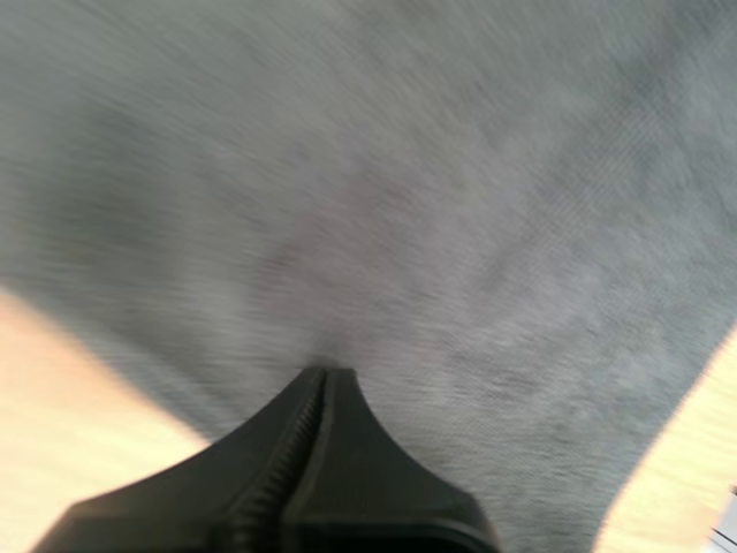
Does the spot at column 297, row 308 fall at a range of less than 9 inches from the camera? (Y/N)

Y

The spot at column 27, row 104 further away than the towel at column 404, row 209? (Y/N)

N

Find the distance between the spot at column 177, row 191 and the towel at column 404, row 209. (Unit: inches) Leave out the unit.

2

Let me check the distance from the spot at column 82, row 105 to the spot at column 274, row 444. (Unit: inches) Leave out the unit.

3

What distance separates the spot at column 335, row 107 from the spot at column 162, row 328 in inches? Leave out the unit.

3

Is the spot at column 335, row 107 less than 3 inches from the camera? (Y/N)

N

